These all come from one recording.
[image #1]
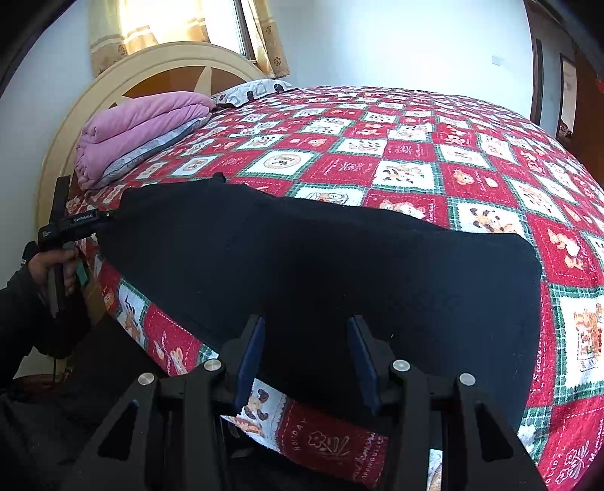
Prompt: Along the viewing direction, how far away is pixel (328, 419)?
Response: 11.6 centimetres.

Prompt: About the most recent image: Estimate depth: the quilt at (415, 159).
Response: 27.9 centimetres.

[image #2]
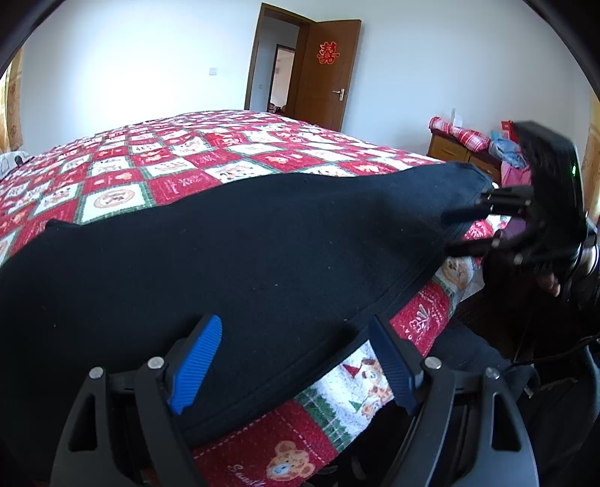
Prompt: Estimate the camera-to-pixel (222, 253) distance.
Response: 14.0 centimetres.

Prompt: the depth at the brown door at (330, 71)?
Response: 206.4 centimetres.

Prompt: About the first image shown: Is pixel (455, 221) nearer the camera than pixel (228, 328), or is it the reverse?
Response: Pixel (228, 328).

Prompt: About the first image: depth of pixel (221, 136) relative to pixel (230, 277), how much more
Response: 33.6 centimetres.

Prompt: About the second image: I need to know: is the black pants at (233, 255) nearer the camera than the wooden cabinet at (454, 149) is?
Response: Yes.

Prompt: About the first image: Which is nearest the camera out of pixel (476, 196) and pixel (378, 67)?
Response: Pixel (476, 196).

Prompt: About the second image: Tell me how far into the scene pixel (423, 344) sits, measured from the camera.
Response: 16.2 centimetres.

